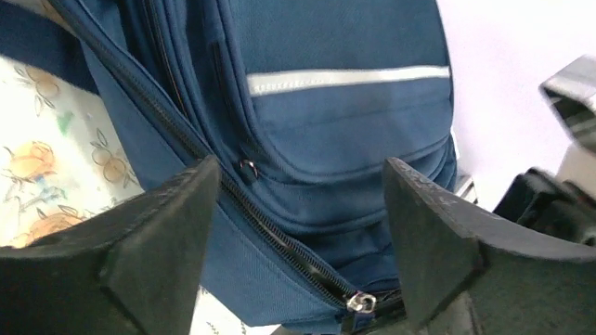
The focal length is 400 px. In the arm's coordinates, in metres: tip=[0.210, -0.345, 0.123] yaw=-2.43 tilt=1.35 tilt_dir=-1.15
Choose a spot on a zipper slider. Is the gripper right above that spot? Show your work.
Zipper slider: at (361, 302)
Spot straight below the gripper: (231, 178)
Offset right in the image ≈ 0.067 m
Offset up in the image ≈ -0.052 m
Image right, in the arm's axes = (cos(yaw), sin(yaw)) = (cos(-2.43), sin(-2.43)) = (-0.757, -0.653)
Image up, in the arm's axes = (-sin(yaw), cos(yaw)) = (0.653, -0.757)
Move = offset right × image right + offset up × image up = 0.067 × (-0.757, -0.653) + (-0.052) × (0.653, -0.757) = (-0.085, -0.004) m
New position = tip + move = (0.210, -0.345) + (-0.085, -0.004) = (0.125, -0.349) m
Length of the move = √((-0.085)² + (-0.004)²) = 0.085 m
Lined up (within 0.02 m)? 0.085 ≥ 0.02, so no
